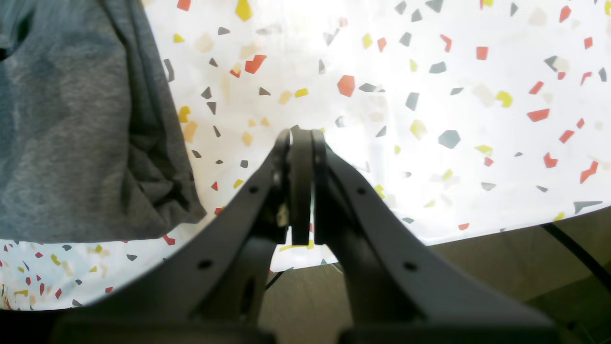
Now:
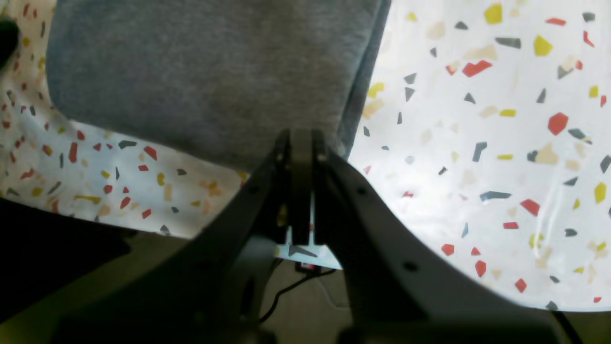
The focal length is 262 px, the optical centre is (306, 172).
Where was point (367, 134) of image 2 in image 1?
[199, 156]
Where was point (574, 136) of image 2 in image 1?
[366, 91]
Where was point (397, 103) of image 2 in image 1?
[208, 119]
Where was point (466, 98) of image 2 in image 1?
[260, 93]
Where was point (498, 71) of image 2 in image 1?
[274, 59]
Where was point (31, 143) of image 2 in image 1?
out of view
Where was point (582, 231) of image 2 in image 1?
[414, 170]
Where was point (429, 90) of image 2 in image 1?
[227, 97]
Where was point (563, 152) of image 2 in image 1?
[363, 109]
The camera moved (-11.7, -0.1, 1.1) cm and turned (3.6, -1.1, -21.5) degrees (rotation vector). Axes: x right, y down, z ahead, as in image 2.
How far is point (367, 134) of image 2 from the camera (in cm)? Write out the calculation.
Match in image 1: (199, 156)
Lens distortion: small
Without the rotation = (199, 156) rotated by (-3.6, 1.1, 21.5) degrees = (215, 136)
Parallax in x = 215 - 367 = -152 px
Pixels from centre = 215 - 306 = -91 px
Depth = (focal length * move right - pixels from centre * move ahead) / parallax = (262 * (-11.7) - (-91) * 1.1) / (-152) = (-3065.4 - (-100.1)) / (-152) = -2965.3 / (-152) = 19.5 cm
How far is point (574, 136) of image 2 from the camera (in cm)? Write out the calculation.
Match in image 1: (366, 91)
Lens distortion: small
Without the rotation = (366, 91) rotated by (-3.6, 1.1, 21.5) degrees = (393, 136)
Parallax in x = 393 - 574 = -181 px
Pixels from centre = 393 - 306 = 87 px
Depth = (focal length * move right - pixels from centre * move ahead) / parallax = (262 * (-11.7) - 87 * 1.1) / (-181) = (-3065.4 - 95.7) / (-181) = -3161.1 / (-181) = 17.5 cm
